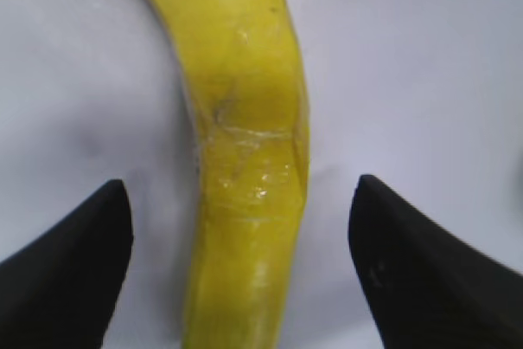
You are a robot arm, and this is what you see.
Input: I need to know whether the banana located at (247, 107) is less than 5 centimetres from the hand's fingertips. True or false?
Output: True.
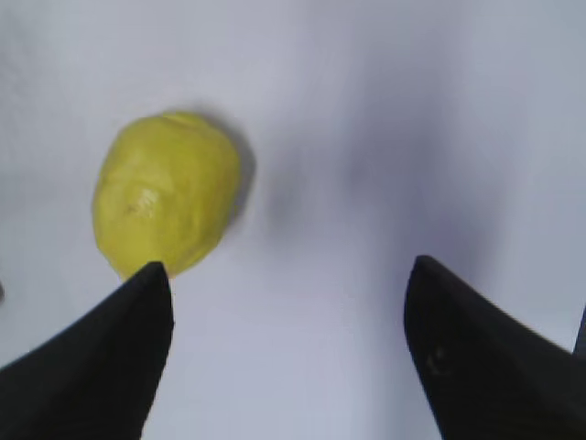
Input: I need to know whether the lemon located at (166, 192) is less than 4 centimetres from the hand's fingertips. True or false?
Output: False.
